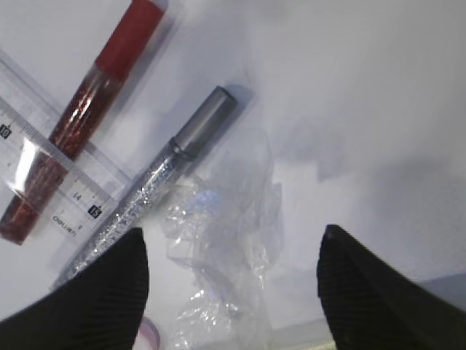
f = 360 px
**if the hand moves 0.02 meters straight ahead, does it still fall short of the sheet located at (219, 219)
Reply YES or NO.**
YES.

**Can you confirm the jaws are lined up with the sheet located at (219, 219) to within 0.04 meters? Reply YES or NO.**
YES.

